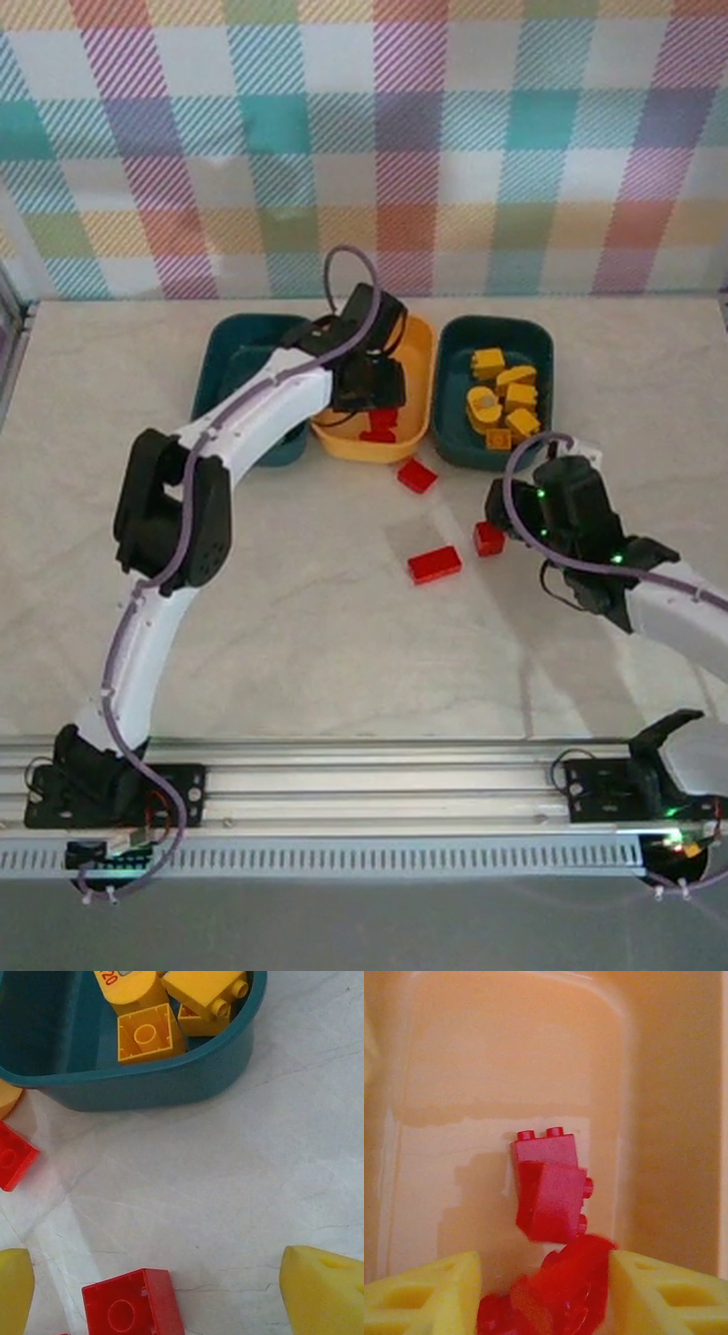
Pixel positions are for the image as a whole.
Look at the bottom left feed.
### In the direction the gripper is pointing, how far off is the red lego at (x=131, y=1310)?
1.5 inches

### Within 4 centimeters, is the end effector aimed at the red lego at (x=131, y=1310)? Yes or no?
No

